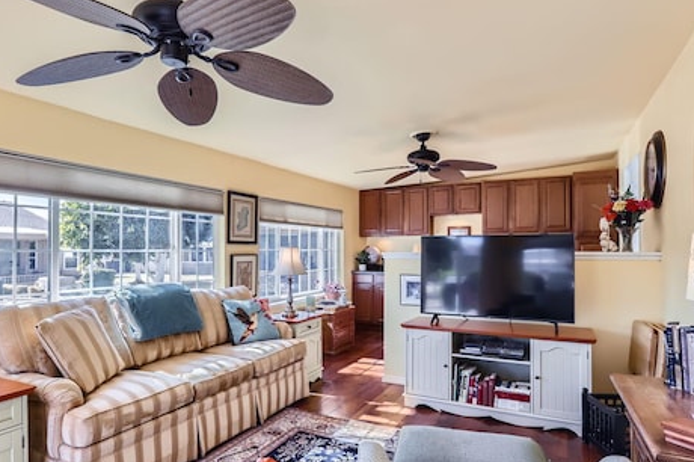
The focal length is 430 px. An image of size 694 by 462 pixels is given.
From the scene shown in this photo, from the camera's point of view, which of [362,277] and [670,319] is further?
[362,277]

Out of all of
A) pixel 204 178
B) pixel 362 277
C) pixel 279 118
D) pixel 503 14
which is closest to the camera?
pixel 503 14

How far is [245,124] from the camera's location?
350 cm

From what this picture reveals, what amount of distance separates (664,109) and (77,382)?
402 centimetres

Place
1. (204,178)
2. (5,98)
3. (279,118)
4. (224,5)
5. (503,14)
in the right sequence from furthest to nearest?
(204,178) > (279,118) > (5,98) > (503,14) > (224,5)

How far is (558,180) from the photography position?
590 centimetres

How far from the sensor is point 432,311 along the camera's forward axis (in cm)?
355

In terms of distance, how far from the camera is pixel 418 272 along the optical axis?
4050 mm

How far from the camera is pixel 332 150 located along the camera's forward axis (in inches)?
176

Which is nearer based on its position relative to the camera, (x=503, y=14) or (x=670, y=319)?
(x=503, y=14)

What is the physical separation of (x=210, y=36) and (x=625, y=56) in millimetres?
2433

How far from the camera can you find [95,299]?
278cm

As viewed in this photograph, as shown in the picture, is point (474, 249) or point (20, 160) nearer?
point (20, 160)

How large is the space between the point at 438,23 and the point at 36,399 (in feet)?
8.93

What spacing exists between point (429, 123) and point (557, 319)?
186 centimetres

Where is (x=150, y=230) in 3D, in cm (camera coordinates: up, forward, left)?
(0, 367, 172)

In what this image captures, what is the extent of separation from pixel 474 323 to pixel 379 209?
368cm

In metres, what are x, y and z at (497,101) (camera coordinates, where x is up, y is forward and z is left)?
(0.95, 3.26, -1.11)

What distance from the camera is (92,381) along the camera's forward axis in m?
2.27

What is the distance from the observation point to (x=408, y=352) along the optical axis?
3548mm

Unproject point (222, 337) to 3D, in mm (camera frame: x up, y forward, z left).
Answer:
(-882, 3427, 1031)

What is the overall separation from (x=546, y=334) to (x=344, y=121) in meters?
2.28

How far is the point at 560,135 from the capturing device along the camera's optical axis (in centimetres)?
432
